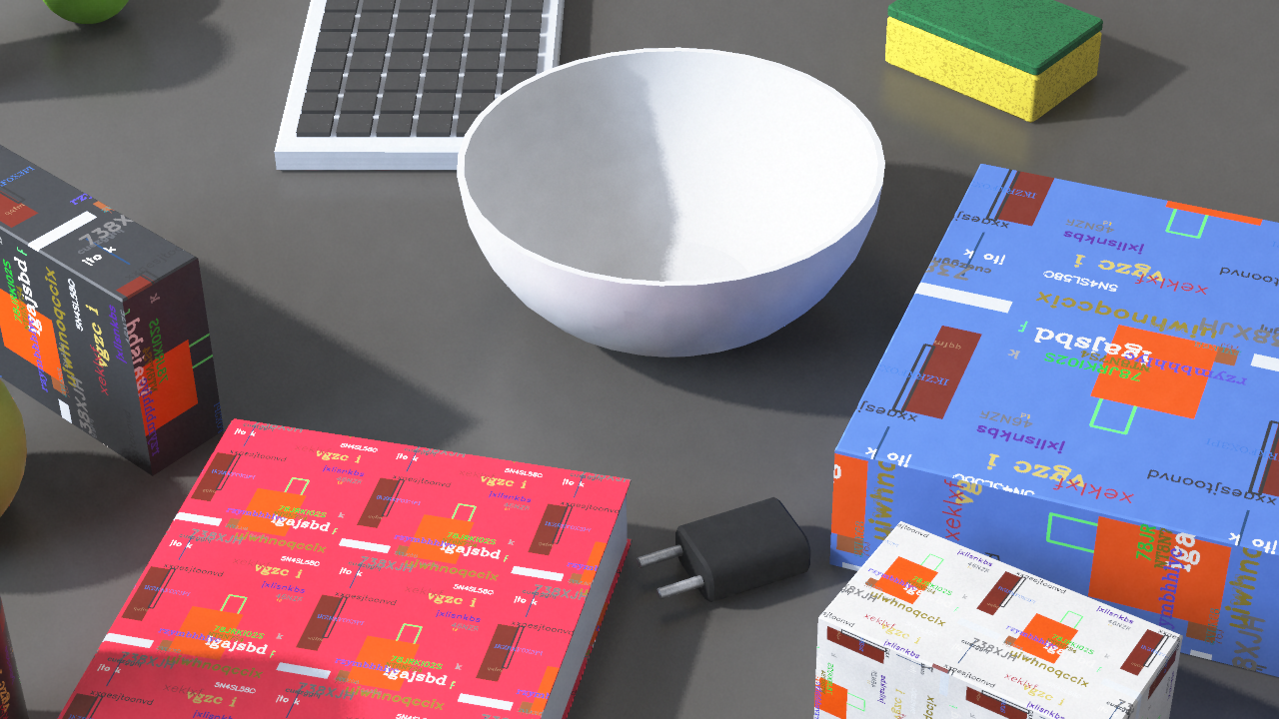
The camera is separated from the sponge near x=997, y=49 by 47.9 inches.
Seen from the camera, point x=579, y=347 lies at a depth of 43.0 inches.
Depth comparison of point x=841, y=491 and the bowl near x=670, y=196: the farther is the bowl near x=670, y=196.
